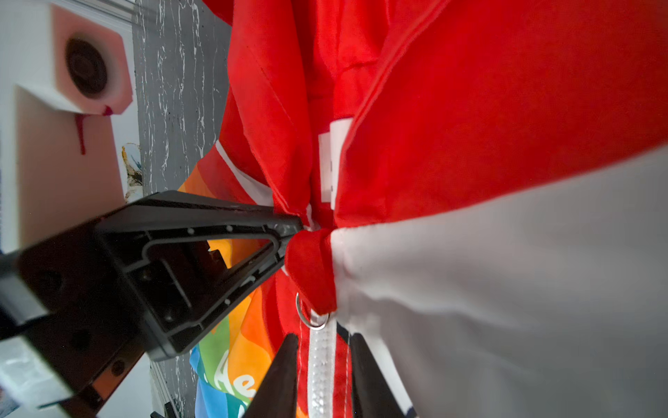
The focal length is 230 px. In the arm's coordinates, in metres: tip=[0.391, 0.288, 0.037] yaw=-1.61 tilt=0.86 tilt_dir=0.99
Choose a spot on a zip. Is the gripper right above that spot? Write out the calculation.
Zip: pixel (320, 369)
Where the gripper would land: (328, 343)
Gap right in the image ~ -0.004 m
Gap up in the image ~ -0.012 m
Image right, in the arm's axes = (cos(yaw), sin(yaw)) = (cos(-1.61), sin(-1.61)) = (-0.039, -0.999)
Image up, in the arm's axes = (-sin(yaw), cos(yaw)) = (0.999, -0.039)
Move = gap right * image right + gap up * image up = -0.004 * (-0.039, -0.999) + (-0.012) * (0.999, -0.039) = (-0.012, 0.004) m
Goal = tip + move = (0.391, 0.288) + (-0.012, 0.004) = (0.379, 0.292) m
Distance to move = sqrt((-0.012)**2 + 0.004**2) = 0.013 m
Lined up (within 0.02 m)? 0.013 < 0.02, so yes
